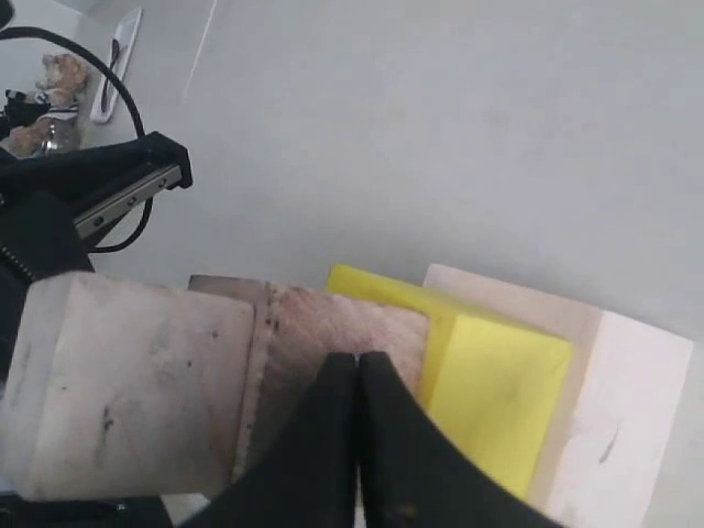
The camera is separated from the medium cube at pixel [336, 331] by 4.9 inches.
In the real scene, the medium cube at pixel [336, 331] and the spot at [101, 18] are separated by 59.5 inches, point to point.
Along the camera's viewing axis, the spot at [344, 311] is 5.0 inches out.
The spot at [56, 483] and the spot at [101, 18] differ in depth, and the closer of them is the spot at [56, 483].
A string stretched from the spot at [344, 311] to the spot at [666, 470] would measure 6.9 inches.
